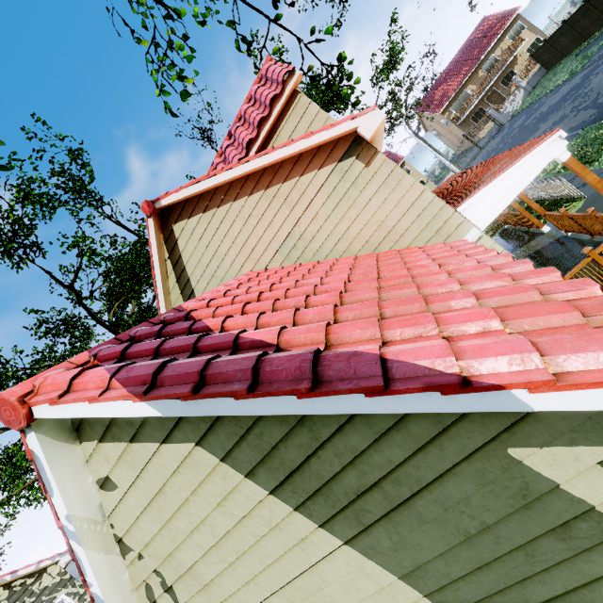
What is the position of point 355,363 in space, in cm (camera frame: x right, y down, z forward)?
(34, 39, 190)

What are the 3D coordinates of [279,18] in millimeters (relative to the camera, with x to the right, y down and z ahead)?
(-561, -7171, 7637)

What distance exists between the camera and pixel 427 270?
421 centimetres

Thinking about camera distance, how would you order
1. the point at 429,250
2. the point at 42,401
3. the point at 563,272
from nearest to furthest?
the point at 42,401 → the point at 429,250 → the point at 563,272

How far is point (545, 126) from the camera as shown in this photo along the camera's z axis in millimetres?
19641

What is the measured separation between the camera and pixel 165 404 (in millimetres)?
2164

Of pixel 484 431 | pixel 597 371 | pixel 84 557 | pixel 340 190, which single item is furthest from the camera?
pixel 340 190

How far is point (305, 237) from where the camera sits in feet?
22.6

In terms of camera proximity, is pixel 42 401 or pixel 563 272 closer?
pixel 42 401

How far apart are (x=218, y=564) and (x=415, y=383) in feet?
9.65

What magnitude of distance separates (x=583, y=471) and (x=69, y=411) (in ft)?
12.1

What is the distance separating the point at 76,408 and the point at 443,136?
194 ft

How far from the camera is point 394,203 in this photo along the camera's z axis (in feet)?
20.6

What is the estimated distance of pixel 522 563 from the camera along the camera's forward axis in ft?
7.19

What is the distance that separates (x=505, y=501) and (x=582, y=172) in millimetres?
6272

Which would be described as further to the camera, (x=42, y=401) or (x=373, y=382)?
(x=42, y=401)

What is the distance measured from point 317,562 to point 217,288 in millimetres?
4380

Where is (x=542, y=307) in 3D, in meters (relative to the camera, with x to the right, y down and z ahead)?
(1.72, 0.04, 2.16)

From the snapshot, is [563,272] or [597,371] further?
[563,272]

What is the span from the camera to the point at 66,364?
2.96m

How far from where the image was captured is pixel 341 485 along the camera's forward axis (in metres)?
2.39

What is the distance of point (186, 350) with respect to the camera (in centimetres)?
279

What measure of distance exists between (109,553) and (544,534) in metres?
4.07
